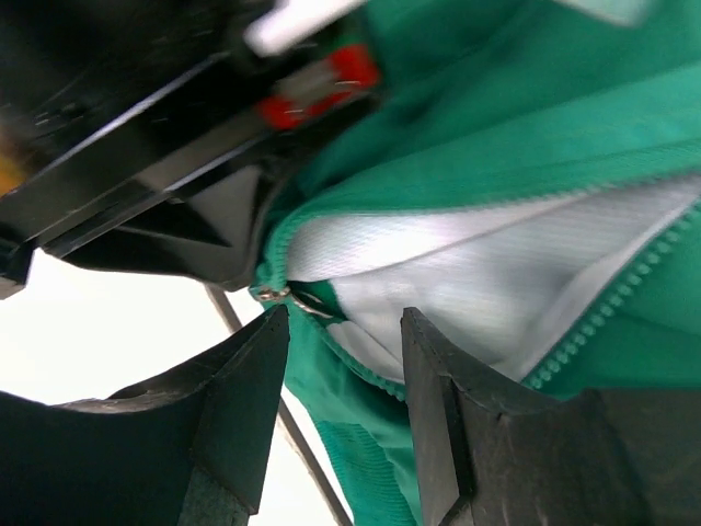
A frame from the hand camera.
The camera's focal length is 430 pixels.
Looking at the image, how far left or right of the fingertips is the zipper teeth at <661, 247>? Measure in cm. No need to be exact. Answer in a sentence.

Measured left/right from the fingertips, the zipper teeth at <661, 247> sits 9cm to the right.

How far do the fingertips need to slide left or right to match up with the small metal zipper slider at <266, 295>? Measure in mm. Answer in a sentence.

The lateral offset of the small metal zipper slider at <266, 295> from the gripper fingertips is 30mm to the left.

